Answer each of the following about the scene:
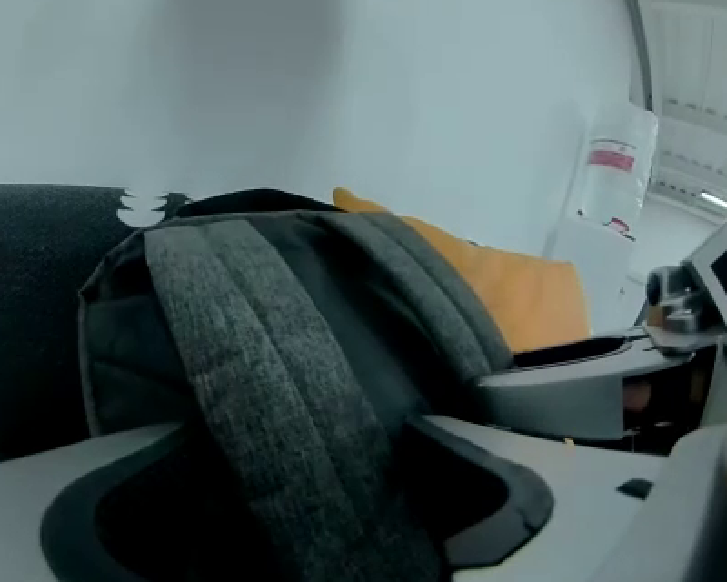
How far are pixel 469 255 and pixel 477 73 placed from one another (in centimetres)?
42.0

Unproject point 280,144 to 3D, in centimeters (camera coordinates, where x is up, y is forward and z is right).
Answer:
(18.7, 31.2, -10.0)

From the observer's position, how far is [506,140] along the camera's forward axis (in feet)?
1.967

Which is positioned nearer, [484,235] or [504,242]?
[484,235]

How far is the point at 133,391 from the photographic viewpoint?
82mm

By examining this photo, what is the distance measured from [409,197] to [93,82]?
482mm

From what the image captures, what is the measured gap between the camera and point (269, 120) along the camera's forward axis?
0.954 feet

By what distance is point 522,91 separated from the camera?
1.886 ft

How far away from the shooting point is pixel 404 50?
35.5cm

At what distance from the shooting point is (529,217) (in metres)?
0.827

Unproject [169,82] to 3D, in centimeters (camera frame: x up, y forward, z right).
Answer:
(22.9, 20.6, -20.0)

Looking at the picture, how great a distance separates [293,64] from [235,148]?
5.25 inches

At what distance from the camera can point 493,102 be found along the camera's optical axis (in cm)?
52.3

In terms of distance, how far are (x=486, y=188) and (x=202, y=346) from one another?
687mm

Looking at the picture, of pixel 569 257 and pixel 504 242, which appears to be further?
pixel 569 257

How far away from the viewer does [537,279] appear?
1.306 feet

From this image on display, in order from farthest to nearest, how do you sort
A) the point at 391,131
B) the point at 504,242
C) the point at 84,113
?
the point at 504,242 > the point at 391,131 > the point at 84,113
